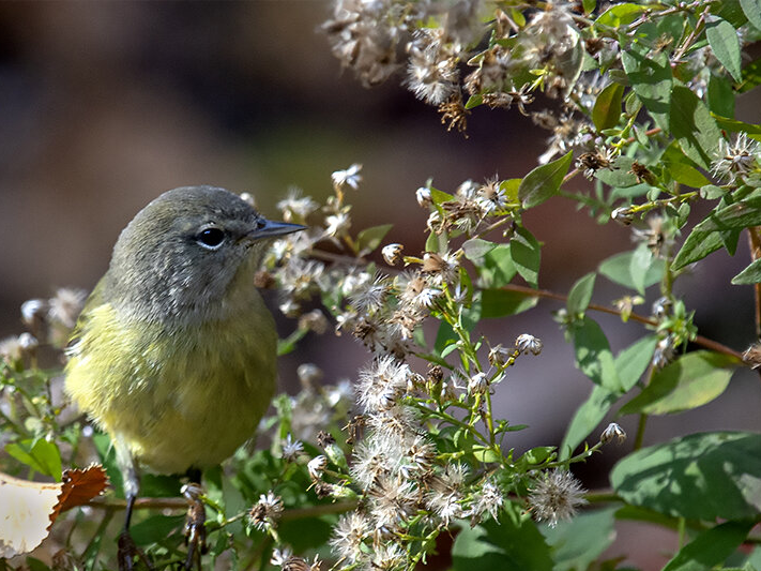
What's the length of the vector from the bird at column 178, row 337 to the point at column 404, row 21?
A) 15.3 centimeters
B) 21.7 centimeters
A
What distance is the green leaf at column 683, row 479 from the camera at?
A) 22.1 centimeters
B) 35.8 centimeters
B
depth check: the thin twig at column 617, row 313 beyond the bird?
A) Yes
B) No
B
